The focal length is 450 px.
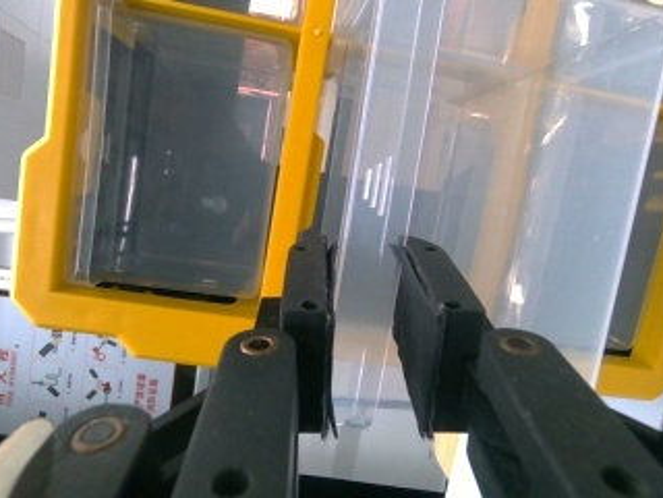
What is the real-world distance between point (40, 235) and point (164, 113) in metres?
0.070

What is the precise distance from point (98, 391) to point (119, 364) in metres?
0.112

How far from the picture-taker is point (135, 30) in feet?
0.586

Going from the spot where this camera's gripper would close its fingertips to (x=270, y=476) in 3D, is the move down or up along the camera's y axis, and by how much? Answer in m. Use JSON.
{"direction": "down", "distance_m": 0.018}

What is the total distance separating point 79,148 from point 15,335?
145.1 cm

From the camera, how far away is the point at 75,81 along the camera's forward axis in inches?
6.60

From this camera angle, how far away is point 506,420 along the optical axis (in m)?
0.062

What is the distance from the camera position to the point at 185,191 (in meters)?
0.192

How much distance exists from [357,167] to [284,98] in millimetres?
118

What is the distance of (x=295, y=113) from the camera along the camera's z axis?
186 mm

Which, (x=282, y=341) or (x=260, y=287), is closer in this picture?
(x=282, y=341)

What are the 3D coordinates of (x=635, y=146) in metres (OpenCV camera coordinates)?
(0.065, -0.022, 0.098)

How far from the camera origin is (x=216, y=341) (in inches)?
7.36

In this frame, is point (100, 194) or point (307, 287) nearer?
point (307, 287)

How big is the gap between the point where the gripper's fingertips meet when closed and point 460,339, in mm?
40

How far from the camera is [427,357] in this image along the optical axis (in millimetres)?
80

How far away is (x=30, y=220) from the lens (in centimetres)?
17.1

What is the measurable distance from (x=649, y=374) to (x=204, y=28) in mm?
256

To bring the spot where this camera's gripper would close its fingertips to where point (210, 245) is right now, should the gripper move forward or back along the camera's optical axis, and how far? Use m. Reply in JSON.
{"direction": "forward", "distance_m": 0.083}

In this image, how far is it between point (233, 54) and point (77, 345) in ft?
4.544

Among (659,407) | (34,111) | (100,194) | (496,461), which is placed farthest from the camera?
(34,111)

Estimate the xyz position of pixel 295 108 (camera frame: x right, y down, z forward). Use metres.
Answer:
(-0.015, -0.058, 0.186)

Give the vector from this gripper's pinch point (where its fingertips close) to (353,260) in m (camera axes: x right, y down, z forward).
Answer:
(-0.002, -0.004, -0.022)

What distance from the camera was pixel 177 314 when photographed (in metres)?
0.183

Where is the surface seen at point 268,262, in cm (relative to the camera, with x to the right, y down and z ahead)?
(-2.8, 0.6, 19.5)

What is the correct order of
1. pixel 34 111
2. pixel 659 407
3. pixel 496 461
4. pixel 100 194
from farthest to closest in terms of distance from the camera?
pixel 34 111 > pixel 659 407 > pixel 100 194 > pixel 496 461
